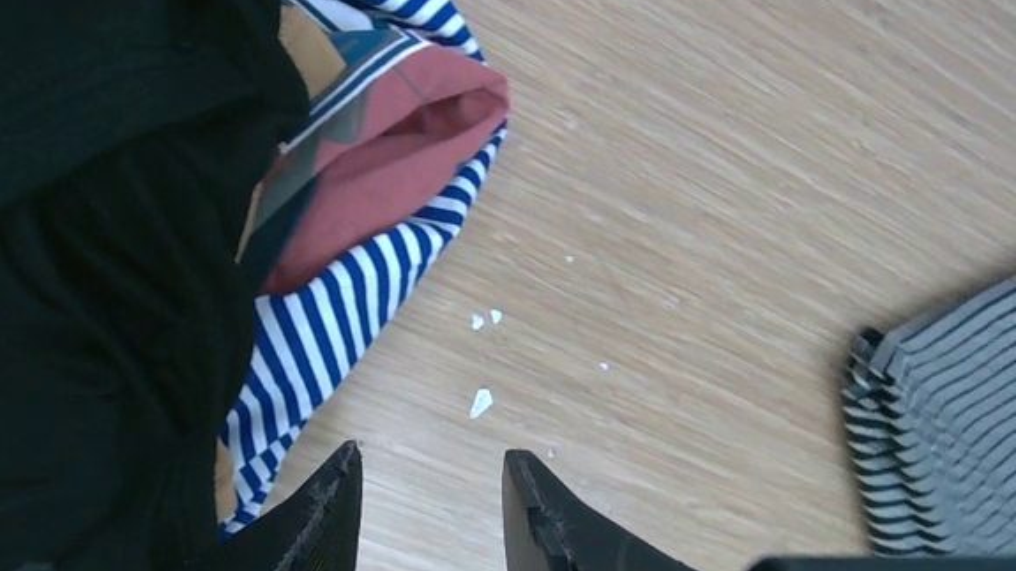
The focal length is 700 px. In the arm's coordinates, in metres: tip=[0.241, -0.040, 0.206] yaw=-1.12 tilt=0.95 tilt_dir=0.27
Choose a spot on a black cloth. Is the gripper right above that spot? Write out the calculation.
Black cloth: pixel (68, 331)
Where the gripper would land: (340, 435)
Gap right in the image ~ -0.088 m
Gap up in the image ~ 0.034 m
Image right, in the arm's axes = (cos(yaw), sin(yaw)) = (cos(-1.12), sin(-1.12)) = (0.436, -0.900)
Image up, in the arm's axes = (-sin(yaw), cos(yaw)) = (0.900, 0.436)
Move = gap right * image right + gap up * image up = -0.088 * (0.436, -0.900) + 0.034 * (0.900, 0.436) = (-0.008, 0.094) m
Goal = tip + move = (0.241, -0.040) + (-0.008, 0.094) = (0.233, 0.054) m
Length of the move = sqrt((-0.008)**2 + 0.094**2) = 0.094 m
Lined up (within 0.02 m)? 0.094 >= 0.02, so no
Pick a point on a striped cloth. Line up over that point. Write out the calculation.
Striped cloth: pixel (315, 333)
Where the gripper would land: (340, 435)
Gap right in the image ~ -0.018 m
Gap up in the image ~ 0.040 m
Image right, in the arm's axes = (cos(yaw), sin(yaw)) = (cos(-1.12), sin(-1.12)) = (0.436, -0.900)
Image up, in the arm's axes = (-sin(yaw), cos(yaw)) = (0.900, 0.436)
Move = gap right * image right + gap up * image up = -0.018 * (0.436, -0.900) + 0.040 * (0.900, 0.436) = (0.028, 0.034) m
Goal = tip + move = (0.241, -0.040) + (0.028, 0.034) = (0.269, -0.006) m
Length of the move = sqrt(0.028**2 + 0.034**2) = 0.044 m
Lined up already (within 0.02 m)? 0.044 >= 0.02, so no
